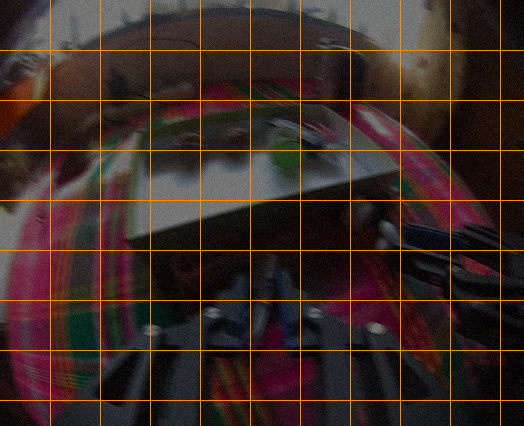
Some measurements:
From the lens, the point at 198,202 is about 6 inches away.
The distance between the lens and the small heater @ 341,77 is 11 inches.
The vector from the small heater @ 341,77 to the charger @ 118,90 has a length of 17 inches.
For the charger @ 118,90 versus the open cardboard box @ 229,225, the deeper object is the charger.
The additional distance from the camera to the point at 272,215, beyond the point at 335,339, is 3 inches.
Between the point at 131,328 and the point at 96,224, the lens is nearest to the point at 131,328.
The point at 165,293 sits 5 inches from the camera.
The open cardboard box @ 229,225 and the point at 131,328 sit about 4 inches from each other.
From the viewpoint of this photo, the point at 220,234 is 5 inches away.
